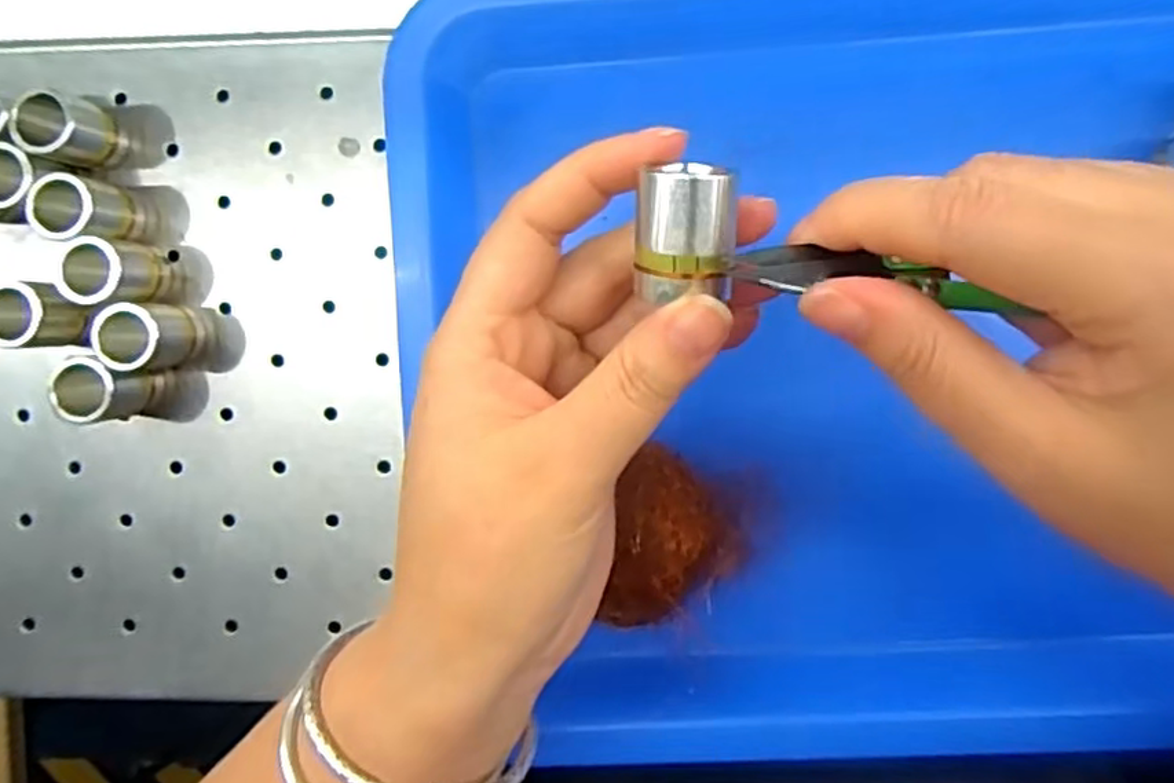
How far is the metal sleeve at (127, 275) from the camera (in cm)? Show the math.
Opposite edges: (57, 274), (183, 274)
Real size ~ 4.5 cm
Apparent size = 183 - 57 = 126 px
Focal length ~ 810 px
Distance from the camera = focal length * real size / apparent size = 810 * 4.5 / 126 = 28.9 cm
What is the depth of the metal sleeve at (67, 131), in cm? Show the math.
Opposite edges: (8, 117), (129, 147)
Real size ~ 4.4 cm
Apparent size = sqrt((129 - 8)**2 + (147 - 117)**2) = 125 px
Distance from the camera = focal length * real size / apparent size = 810 * 4.4 / 125 = 28.5 cm
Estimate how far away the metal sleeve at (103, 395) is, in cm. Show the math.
Opposite edges: (49, 382), (162, 407)
Real size ~ 4.1 cm
Apparent size = sqrt((162 - 49)**2 + (407 - 382)**2) = 116 px
Distance from the camera = focal length * real size / apparent size = 810 * 4.1 / 116 = 28.6 cm
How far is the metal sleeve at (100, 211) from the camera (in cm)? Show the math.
Opposite edges: (24, 206), (156, 208)
Real size ~ 4.7 cm
Apparent size = sqrt((156 - 24)**2 + (208 - 206)**2) = 132 px
Distance from the camera = focal length * real size / apparent size = 810 * 4.7 / 132 = 28.8 cm
